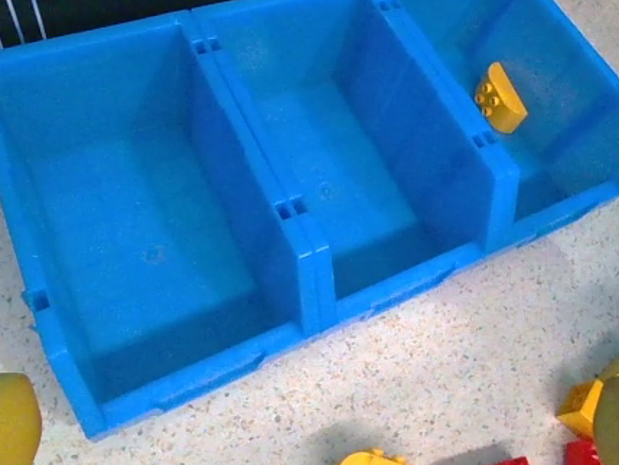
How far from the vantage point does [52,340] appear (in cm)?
28.5

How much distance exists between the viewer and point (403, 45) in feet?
1.379

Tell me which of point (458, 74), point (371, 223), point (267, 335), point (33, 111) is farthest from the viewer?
point (458, 74)

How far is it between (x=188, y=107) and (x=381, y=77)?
0.524ft

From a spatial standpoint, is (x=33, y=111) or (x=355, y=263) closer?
(x=33, y=111)

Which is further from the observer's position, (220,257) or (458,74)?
(458,74)

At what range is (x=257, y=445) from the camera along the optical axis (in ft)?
1.273

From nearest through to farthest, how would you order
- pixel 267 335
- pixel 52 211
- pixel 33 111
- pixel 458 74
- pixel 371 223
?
1. pixel 267 335
2. pixel 33 111
3. pixel 52 211
4. pixel 371 223
5. pixel 458 74

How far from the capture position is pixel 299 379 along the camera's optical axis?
0.412 meters

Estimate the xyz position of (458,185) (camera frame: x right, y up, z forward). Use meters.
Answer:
(0.111, 0.035, 0.419)

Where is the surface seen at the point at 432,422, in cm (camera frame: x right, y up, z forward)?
(8.9, -13.8, 41.8)

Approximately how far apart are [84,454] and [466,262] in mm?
291

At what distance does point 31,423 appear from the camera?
0.094 m

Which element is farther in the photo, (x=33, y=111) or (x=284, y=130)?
(x=284, y=130)

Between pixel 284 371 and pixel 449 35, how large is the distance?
0.365 m

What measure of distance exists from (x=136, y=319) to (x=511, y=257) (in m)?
0.314

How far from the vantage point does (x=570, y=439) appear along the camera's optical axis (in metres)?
0.431

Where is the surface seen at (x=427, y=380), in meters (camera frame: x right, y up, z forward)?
(0.089, -0.111, 0.430)

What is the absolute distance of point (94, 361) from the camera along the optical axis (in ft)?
1.268

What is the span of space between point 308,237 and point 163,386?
124 mm

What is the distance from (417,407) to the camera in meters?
0.419

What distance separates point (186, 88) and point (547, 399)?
1.206 feet

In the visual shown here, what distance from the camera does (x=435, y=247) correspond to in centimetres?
47.2
